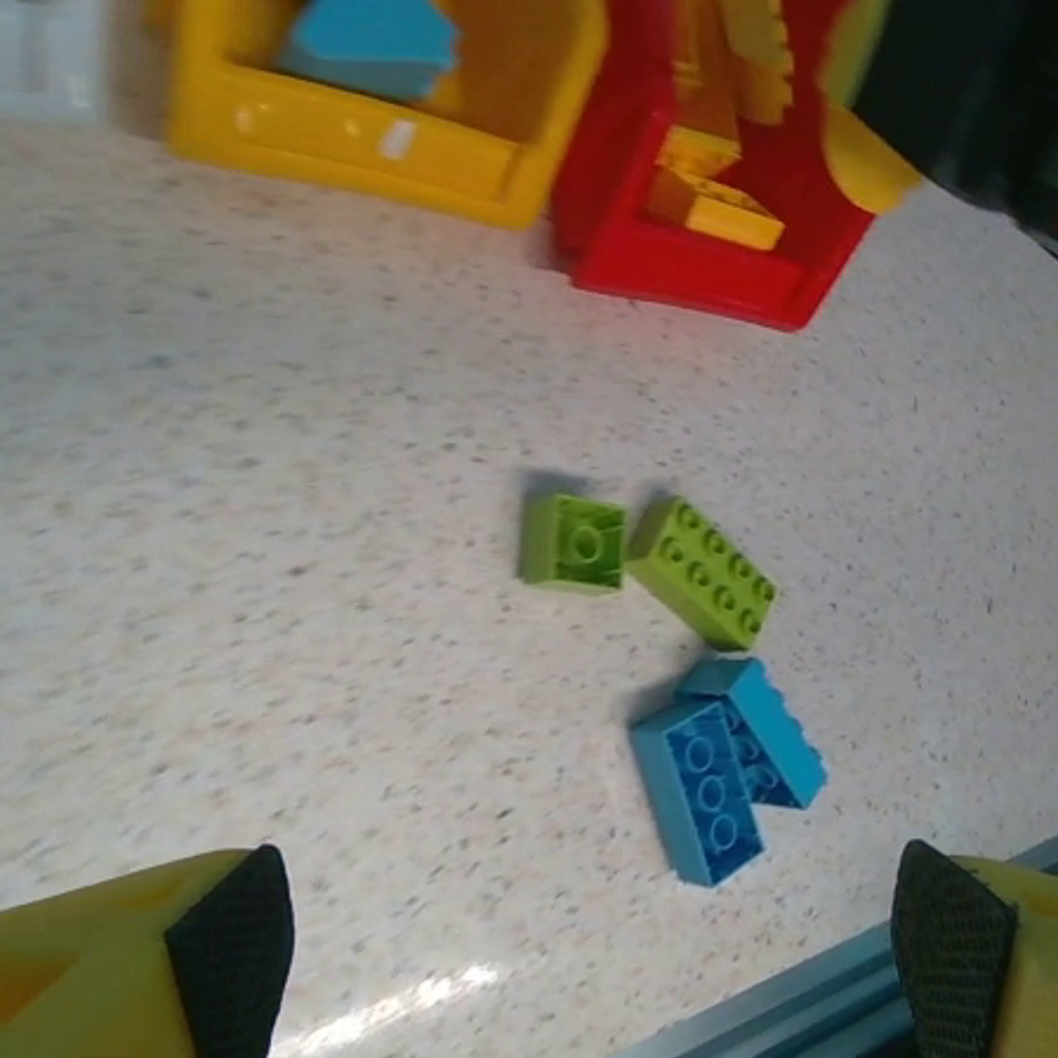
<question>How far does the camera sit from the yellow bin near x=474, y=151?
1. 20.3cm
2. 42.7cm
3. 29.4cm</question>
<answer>3. 29.4cm</answer>
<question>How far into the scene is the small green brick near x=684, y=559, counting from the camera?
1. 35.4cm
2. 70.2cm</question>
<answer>1. 35.4cm</answer>
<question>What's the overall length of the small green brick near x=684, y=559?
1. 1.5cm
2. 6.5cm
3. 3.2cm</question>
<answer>2. 6.5cm</answer>
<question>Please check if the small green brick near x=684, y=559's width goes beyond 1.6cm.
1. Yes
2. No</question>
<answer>1. Yes</answer>
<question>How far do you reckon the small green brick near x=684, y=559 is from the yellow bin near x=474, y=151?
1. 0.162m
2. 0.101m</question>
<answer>1. 0.162m</answer>
